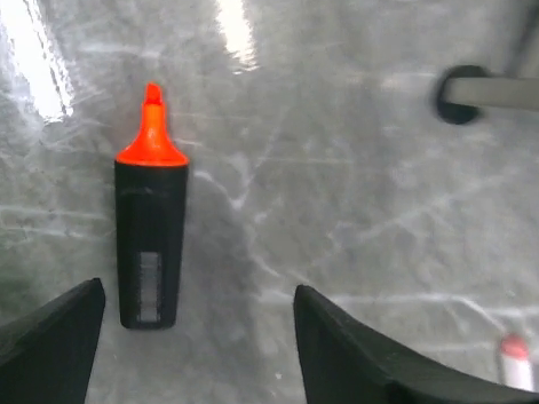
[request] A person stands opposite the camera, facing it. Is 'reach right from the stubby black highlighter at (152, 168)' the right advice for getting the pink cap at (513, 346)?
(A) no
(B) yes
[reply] A
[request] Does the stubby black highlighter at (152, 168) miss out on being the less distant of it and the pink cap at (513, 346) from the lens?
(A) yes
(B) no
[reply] B
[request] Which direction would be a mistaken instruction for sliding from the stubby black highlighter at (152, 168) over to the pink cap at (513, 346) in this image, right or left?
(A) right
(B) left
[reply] B
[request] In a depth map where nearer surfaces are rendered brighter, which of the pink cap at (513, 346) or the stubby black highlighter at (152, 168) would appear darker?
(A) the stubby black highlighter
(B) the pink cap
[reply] B
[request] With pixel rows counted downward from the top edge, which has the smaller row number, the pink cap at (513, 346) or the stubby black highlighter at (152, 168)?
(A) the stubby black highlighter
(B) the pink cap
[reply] A
